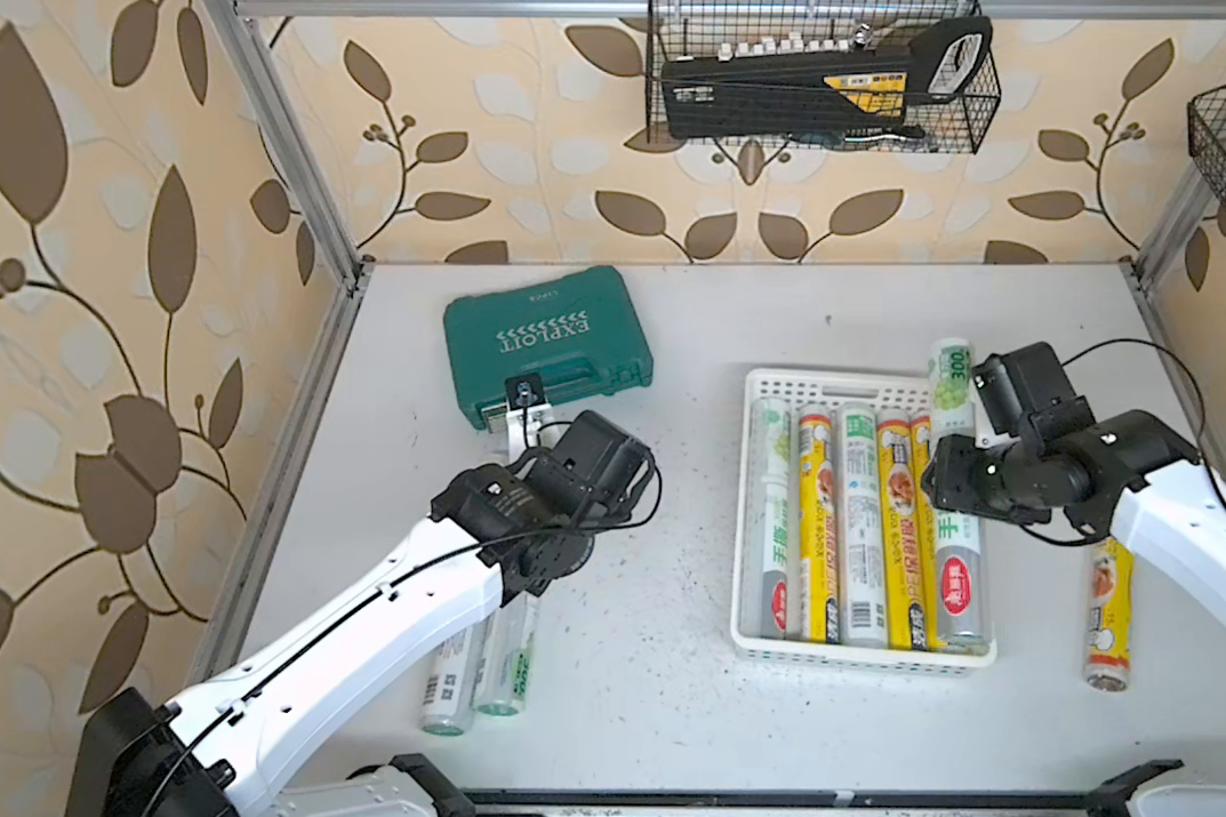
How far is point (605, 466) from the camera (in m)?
0.61
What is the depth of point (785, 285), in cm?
123.8
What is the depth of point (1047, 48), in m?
0.99
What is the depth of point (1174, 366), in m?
1.13
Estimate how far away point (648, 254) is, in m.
1.25
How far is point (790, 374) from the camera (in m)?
1.01
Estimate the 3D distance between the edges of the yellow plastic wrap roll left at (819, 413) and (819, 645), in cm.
27.5
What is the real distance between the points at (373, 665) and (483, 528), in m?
0.11
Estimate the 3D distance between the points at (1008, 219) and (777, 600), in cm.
65.9
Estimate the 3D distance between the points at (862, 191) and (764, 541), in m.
0.52
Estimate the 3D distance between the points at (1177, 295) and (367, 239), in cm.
119.0
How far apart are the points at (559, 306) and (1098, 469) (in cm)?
73.2
